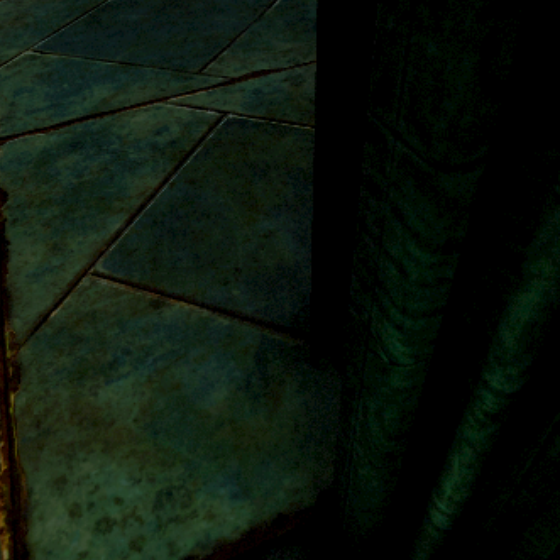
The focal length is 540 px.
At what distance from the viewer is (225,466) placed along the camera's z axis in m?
2.86

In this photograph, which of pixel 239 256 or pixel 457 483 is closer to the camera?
pixel 457 483

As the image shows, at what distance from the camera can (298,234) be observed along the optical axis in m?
3.91

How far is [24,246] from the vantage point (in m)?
3.88

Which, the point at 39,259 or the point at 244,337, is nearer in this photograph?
the point at 244,337

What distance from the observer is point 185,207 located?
163 inches

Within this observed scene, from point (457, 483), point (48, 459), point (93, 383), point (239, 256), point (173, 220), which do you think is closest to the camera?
point (457, 483)

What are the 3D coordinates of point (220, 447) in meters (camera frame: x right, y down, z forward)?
(-0.31, 0.83, 2.92)

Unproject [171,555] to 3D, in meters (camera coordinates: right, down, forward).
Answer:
(-0.49, 1.21, 2.61)

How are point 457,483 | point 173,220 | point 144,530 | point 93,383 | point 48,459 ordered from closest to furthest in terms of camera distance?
point 457,483, point 144,530, point 48,459, point 93,383, point 173,220

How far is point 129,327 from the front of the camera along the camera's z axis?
11.2 ft

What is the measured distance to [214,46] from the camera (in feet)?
19.6

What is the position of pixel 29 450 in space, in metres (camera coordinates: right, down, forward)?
(-1.31, 0.87, 2.91)

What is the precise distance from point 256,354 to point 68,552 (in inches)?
52.0

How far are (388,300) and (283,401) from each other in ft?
6.46

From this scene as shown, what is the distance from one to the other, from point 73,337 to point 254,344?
112 centimetres

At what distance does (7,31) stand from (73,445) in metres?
5.96

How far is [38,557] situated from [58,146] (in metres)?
3.37

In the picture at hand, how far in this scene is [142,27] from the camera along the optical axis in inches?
252

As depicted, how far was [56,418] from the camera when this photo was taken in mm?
3019

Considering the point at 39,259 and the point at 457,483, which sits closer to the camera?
the point at 457,483

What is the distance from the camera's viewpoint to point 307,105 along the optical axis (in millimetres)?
5053

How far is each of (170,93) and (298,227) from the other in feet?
7.78
